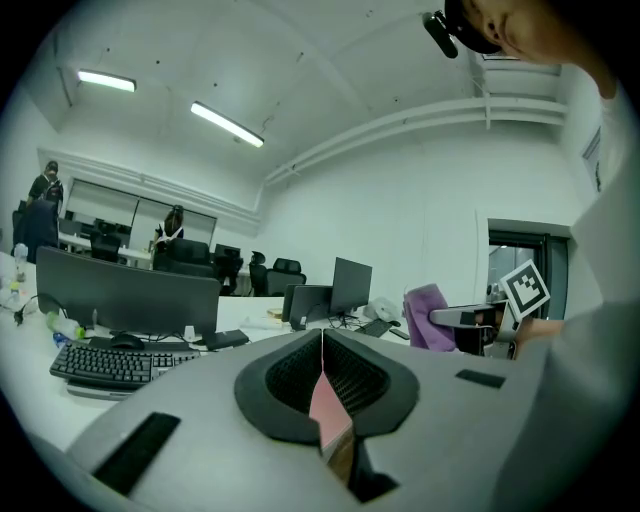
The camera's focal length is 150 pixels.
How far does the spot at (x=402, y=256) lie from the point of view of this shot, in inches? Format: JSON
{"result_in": 56.6}
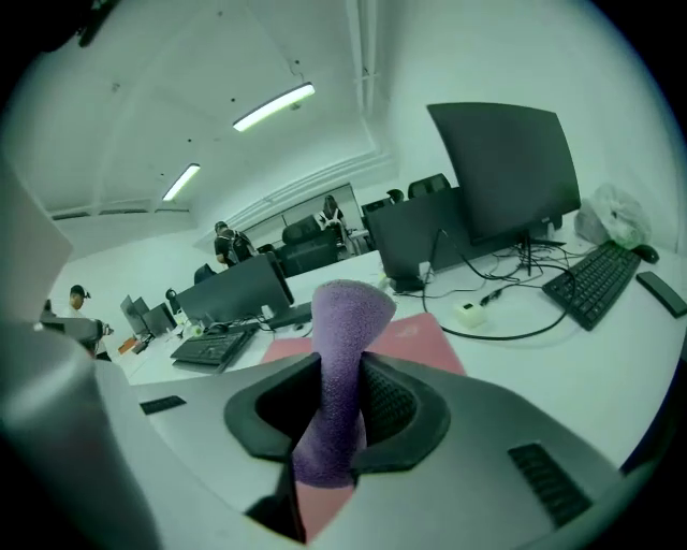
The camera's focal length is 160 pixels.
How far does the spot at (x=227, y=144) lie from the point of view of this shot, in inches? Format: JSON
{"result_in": 88.1}
